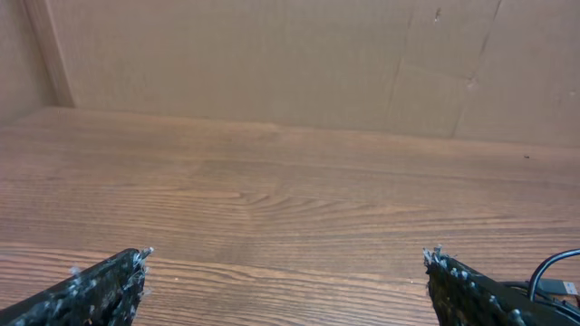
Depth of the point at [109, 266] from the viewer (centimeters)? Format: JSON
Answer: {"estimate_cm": 7.8}
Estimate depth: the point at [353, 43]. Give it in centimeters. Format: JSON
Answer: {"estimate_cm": 54.4}
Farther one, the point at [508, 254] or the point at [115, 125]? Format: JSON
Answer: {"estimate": "point at [115, 125]"}
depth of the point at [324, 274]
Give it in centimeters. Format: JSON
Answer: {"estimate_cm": 29.6}
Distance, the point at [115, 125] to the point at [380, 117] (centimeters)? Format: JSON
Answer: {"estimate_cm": 52.8}
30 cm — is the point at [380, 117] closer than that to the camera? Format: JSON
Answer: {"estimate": false}
